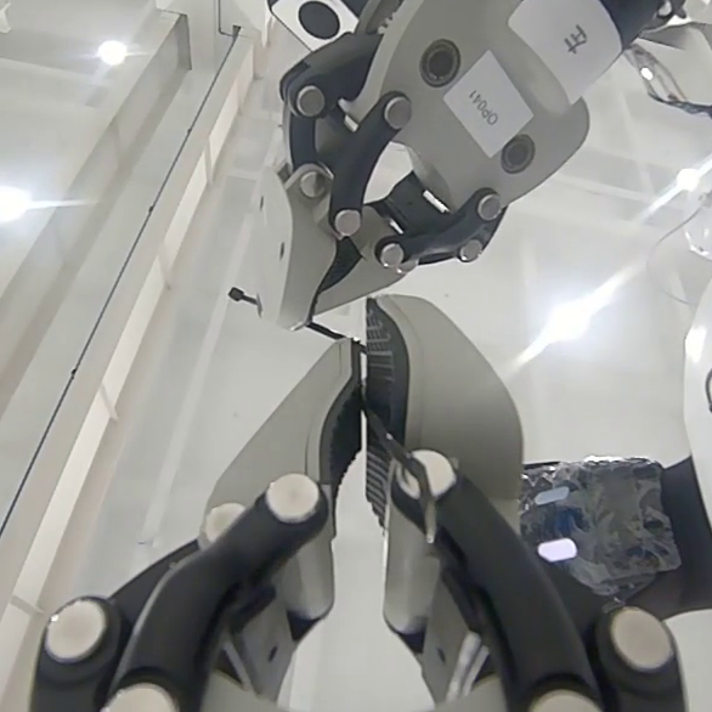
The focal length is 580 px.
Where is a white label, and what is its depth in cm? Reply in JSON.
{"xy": [487, 102], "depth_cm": 17.0}
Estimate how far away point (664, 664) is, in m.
0.066
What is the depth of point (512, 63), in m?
0.165
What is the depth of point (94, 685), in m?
0.066
